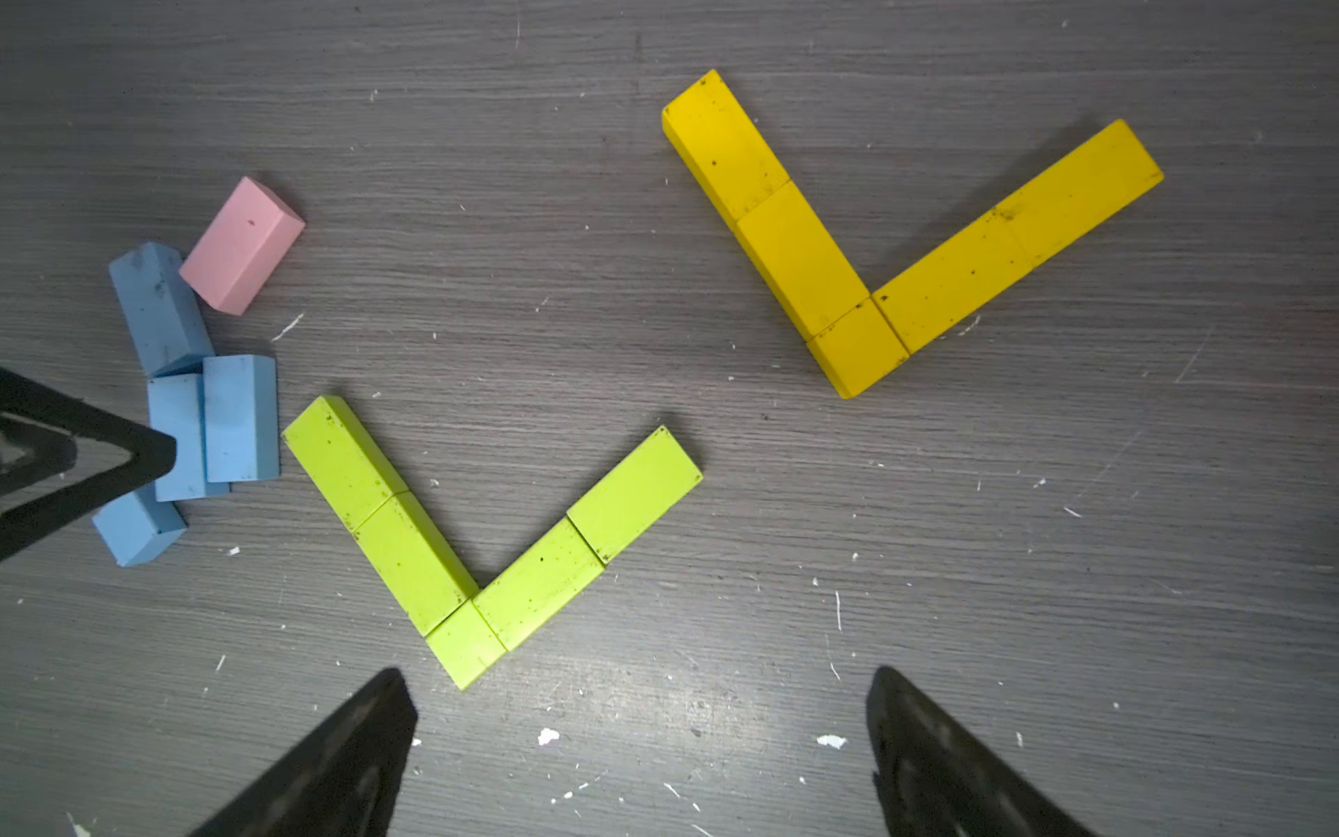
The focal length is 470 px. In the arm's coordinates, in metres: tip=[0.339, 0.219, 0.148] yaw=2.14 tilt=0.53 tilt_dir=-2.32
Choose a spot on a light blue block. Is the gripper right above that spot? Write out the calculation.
Light blue block: pixel (160, 306)
Spot straight below the gripper: (691, 548)
Gap right in the image ≈ -0.276 m
Gap up in the image ≈ 0.112 m
Image right, in the arm's axes = (cos(yaw), sin(yaw)) = (cos(2.14), sin(2.14)) = (-0.539, 0.842)
Image up, in the arm's axes = (-sin(yaw), cos(yaw)) = (-0.842, -0.539)
Move = gap right × image right + gap up × image up = -0.276 × (-0.539, 0.842) + 0.112 × (-0.842, -0.539) = (0.054, -0.293) m
Target = tip + move = (0.339, 0.219) + (0.054, -0.293) = (0.393, -0.074) m
Length of the move = √(0.054² + (-0.293)²) = 0.298 m
Lined up (within 0.02 m)? 0.298 ≥ 0.02, so no
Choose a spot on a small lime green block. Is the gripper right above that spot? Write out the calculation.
Small lime green block: pixel (462, 640)
Spot straight below the gripper: (691, 548)
Gap right in the image ≈ -0.108 m
Gap up in the image ≈ -0.041 m
Image right, in the arm's axes = (cos(yaw), sin(yaw)) = (cos(2.14), sin(2.14)) = (-0.539, 0.842)
Image up, in the arm's axes = (-sin(yaw), cos(yaw)) = (-0.842, -0.539)
Move = gap right × image right + gap up × image up = -0.108 × (-0.539, 0.842) + (-0.041) × (-0.842, -0.539) = (0.093, -0.069) m
Target = tip + move = (0.339, 0.219) + (0.093, -0.069) = (0.432, 0.150) m
Length of the move = √(0.093² + (-0.069)²) = 0.116 m
Lined up (within 0.02 m)? 0.116 ≥ 0.02, so no
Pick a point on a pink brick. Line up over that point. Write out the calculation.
Pink brick: pixel (239, 251)
Spot straight below the gripper: (691, 548)
Gap right in the image ≈ -0.230 m
Gap up in the image ≈ 0.138 m
Image right, in the arm's axes = (cos(yaw), sin(yaw)) = (cos(2.14), sin(2.14)) = (-0.539, 0.842)
Image up, in the arm's axes = (-sin(yaw), cos(yaw)) = (-0.842, -0.539)
Move = gap right × image right + gap up × image up = -0.230 × (-0.539, 0.842) + 0.138 × (-0.842, -0.539) = (0.008, -0.268) m
Target = tip + move = (0.339, 0.219) + (0.008, -0.268) = (0.347, -0.049) m
Length of the move = √(0.008² + (-0.268)²) = 0.268 m
Lined up already (within 0.02 m)? 0.268 ≥ 0.02, so no
